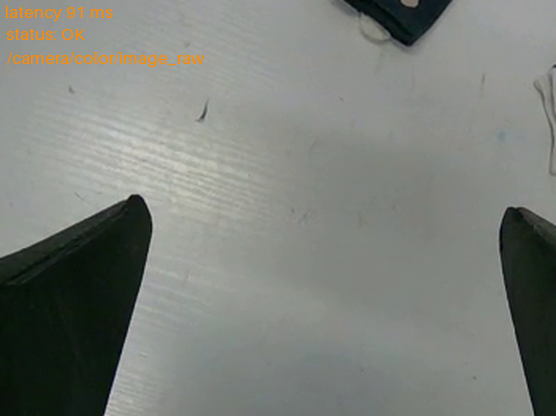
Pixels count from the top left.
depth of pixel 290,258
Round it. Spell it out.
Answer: thirteen inches
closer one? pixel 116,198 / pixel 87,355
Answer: pixel 87,355
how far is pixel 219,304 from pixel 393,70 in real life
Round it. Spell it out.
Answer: six inches
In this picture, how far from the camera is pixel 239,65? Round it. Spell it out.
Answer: fourteen inches
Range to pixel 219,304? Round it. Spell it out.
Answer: thirteen inches
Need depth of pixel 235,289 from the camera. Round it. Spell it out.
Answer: thirteen inches
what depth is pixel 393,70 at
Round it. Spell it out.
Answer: fourteen inches
